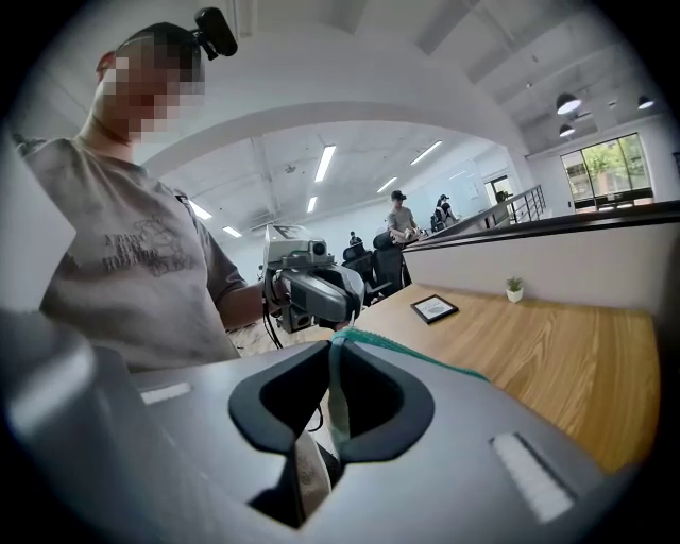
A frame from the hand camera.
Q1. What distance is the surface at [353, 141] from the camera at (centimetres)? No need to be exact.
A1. 340 cm from the camera.

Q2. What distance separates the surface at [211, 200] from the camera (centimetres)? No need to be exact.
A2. The camera is 300 cm from the surface at [211, 200].

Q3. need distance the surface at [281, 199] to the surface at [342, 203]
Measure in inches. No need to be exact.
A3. My estimate is 93 in.

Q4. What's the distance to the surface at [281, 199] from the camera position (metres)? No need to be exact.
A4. It's 4.60 m away.

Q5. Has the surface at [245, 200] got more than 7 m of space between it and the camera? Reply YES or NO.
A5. NO

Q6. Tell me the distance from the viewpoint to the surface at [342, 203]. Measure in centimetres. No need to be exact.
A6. The depth is 592 cm.

